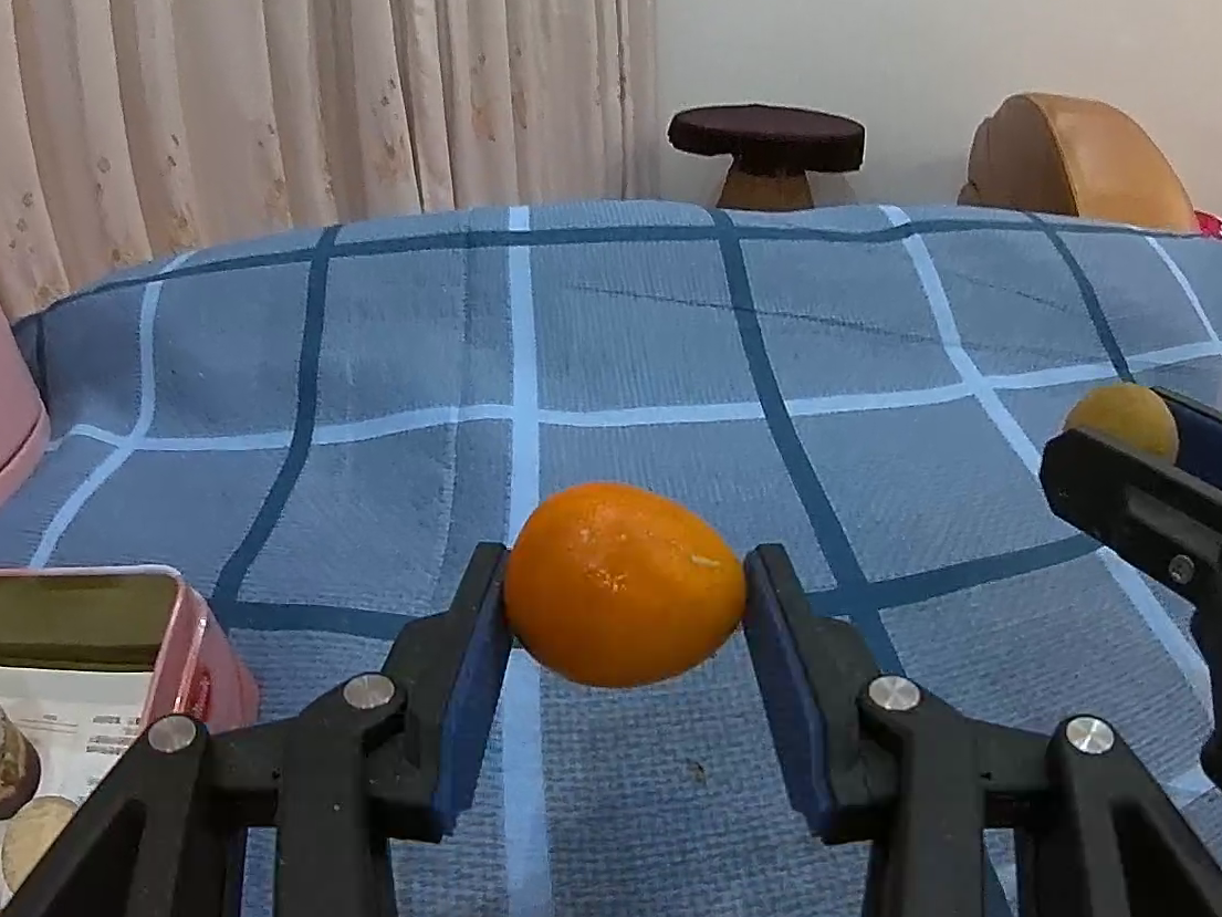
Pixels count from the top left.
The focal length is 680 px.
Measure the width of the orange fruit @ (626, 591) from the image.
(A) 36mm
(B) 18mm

A

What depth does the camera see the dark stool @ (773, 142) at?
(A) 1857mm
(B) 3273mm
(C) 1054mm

A

